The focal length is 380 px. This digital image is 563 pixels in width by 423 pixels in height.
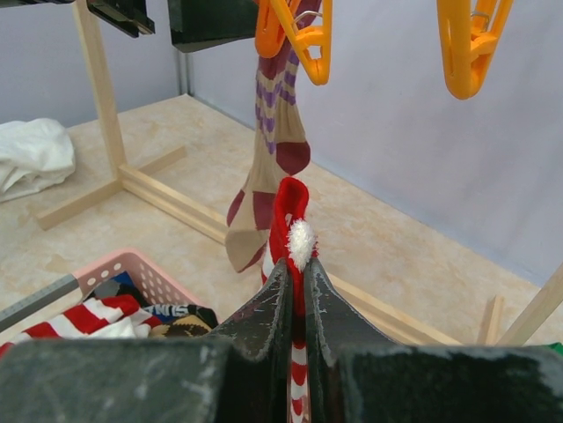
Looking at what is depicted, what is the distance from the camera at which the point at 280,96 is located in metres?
0.23

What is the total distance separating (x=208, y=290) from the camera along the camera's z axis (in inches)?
19.88

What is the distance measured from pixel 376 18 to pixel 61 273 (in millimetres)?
582

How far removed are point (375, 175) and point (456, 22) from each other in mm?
584

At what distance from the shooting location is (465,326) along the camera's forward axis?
495 mm

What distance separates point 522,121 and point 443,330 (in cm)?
31.1

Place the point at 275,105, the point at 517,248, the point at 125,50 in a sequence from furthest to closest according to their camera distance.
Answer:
1. the point at 125,50
2. the point at 517,248
3. the point at 275,105

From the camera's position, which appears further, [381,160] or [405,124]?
[381,160]

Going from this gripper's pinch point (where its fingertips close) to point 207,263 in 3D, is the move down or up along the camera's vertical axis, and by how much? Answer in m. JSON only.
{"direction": "down", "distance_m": 0.052}

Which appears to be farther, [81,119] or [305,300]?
[81,119]

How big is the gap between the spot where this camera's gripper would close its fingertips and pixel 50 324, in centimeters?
30.0

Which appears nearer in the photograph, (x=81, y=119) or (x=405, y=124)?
(x=405, y=124)

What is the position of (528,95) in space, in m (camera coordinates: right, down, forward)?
(0.336, -0.158, 0.489)

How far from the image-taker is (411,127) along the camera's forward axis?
623 mm

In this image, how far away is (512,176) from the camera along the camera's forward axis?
1.789 ft

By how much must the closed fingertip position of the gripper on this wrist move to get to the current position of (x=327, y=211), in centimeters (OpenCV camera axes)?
(7.3, -2.1, 50.6)

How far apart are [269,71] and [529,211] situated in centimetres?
50.5

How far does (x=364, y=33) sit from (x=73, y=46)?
1.825 ft

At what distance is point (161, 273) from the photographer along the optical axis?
1.361 feet

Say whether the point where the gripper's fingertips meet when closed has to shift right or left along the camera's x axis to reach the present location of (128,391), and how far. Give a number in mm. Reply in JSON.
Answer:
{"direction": "left", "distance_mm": 20}

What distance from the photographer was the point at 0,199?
23.30 inches

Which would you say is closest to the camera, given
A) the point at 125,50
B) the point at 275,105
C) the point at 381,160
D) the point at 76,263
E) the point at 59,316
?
the point at 275,105

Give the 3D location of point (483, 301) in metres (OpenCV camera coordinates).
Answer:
(0.295, 0.132, 0.531)

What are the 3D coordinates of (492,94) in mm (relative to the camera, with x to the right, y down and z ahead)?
(301, -167, 520)

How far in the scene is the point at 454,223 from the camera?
0.64 m

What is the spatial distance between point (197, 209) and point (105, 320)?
9.29 inches

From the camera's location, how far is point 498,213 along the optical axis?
1.902 ft
